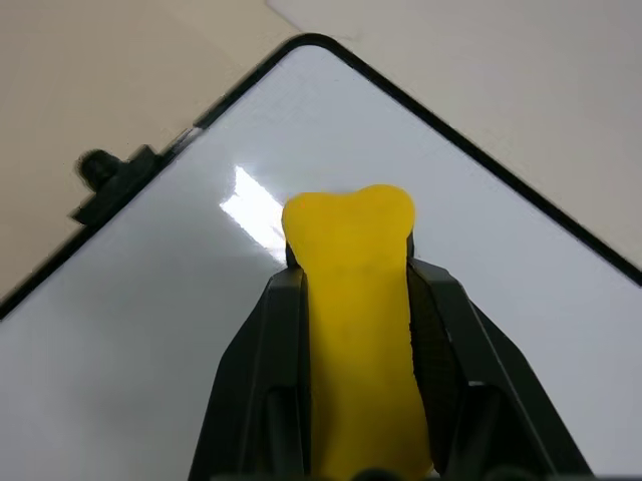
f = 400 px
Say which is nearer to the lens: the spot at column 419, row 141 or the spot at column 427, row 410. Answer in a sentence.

The spot at column 427, row 410 is closest.

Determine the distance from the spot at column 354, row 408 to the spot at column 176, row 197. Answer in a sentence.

The distance is about 3.0 inches.

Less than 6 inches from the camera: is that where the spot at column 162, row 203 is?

Yes.

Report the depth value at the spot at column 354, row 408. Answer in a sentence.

The depth is 3.2 inches.

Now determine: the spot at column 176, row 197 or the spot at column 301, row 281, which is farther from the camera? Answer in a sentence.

That's the spot at column 176, row 197.

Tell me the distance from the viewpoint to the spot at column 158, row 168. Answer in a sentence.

That's 4.6 inches.

